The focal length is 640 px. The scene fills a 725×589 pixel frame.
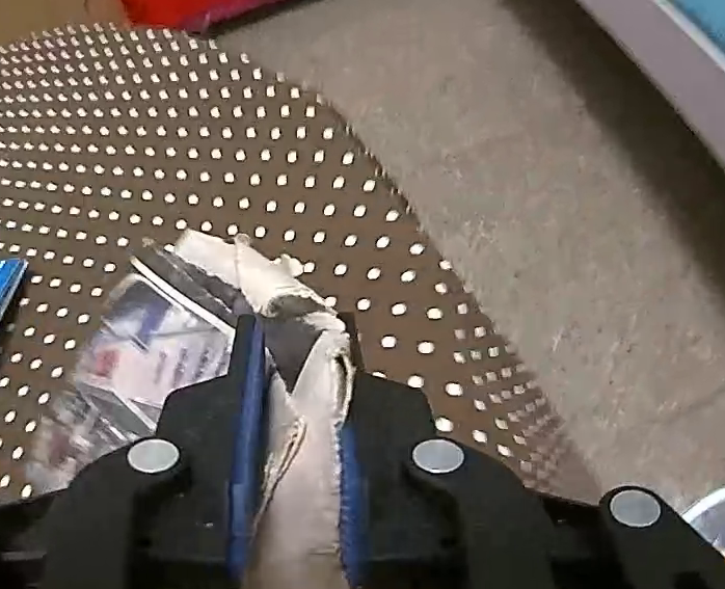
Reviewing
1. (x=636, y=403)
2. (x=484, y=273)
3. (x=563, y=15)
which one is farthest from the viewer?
(x=563, y=15)

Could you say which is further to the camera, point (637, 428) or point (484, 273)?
point (484, 273)

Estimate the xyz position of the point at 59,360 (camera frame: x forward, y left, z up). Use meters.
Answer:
(0.221, 0.111, -0.028)

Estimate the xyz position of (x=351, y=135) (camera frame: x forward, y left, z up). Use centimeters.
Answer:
(25.2, 0.4, 6.3)

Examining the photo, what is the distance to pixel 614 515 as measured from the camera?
0.076 metres

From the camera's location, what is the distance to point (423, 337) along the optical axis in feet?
0.653

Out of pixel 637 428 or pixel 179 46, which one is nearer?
pixel 179 46

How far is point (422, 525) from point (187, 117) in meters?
0.241

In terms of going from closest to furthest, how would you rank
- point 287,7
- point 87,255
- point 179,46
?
point 87,255 < point 179,46 < point 287,7

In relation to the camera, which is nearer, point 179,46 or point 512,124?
point 179,46

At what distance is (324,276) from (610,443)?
747 mm

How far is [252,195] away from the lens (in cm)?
24.2

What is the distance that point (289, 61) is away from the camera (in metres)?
1.354

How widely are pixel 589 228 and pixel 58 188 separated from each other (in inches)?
35.21

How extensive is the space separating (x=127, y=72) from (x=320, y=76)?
1.061 metres

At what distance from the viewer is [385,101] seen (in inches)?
48.55

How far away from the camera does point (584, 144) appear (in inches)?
42.57

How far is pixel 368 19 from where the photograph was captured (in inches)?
54.05

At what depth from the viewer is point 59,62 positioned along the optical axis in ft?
1.073

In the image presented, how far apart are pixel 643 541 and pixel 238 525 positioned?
1.98 inches

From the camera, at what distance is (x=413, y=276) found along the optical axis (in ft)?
0.691

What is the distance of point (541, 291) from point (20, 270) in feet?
2.753

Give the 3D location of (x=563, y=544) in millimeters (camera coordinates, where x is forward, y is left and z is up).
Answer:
(78, -27, -34)
